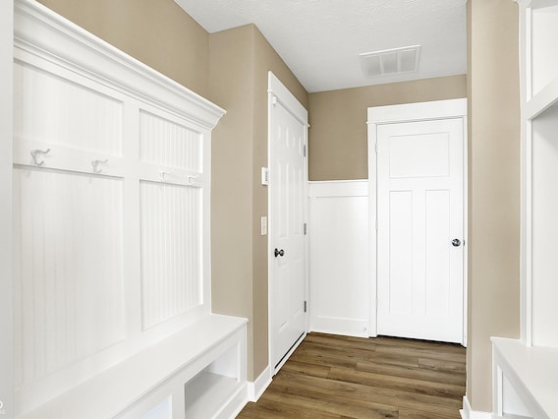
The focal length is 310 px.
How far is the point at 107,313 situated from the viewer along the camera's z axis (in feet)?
4.76

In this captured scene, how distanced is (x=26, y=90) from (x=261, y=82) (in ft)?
4.65

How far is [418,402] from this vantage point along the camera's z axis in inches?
78.2

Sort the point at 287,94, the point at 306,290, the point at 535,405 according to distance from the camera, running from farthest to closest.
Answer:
1. the point at 306,290
2. the point at 287,94
3. the point at 535,405

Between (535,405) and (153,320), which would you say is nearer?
(535,405)

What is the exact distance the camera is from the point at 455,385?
2.18 meters

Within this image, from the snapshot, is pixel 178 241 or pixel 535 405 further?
pixel 178 241

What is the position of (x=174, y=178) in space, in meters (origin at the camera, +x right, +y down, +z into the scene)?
(-0.61, -0.18, 1.86)

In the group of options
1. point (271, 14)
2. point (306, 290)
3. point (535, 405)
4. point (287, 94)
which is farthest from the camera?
point (306, 290)

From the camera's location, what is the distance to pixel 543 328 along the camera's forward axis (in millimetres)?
1545

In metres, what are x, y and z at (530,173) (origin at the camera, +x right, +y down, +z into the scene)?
(1.31, -0.19, 1.58)

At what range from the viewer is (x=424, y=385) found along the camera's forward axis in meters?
2.19

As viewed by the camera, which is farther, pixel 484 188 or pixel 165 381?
pixel 484 188

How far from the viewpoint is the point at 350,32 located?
2.24m

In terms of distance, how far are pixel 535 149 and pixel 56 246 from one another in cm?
227

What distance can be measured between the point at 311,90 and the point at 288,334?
96.8 inches

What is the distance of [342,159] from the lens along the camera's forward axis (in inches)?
128

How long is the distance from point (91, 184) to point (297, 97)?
216 cm

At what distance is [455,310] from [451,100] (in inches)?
76.7

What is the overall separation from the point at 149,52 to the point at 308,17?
1.05m

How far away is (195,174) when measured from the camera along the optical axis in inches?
81.4

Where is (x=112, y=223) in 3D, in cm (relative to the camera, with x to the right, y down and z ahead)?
(-77, 7, 148)

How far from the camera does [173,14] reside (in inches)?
75.7
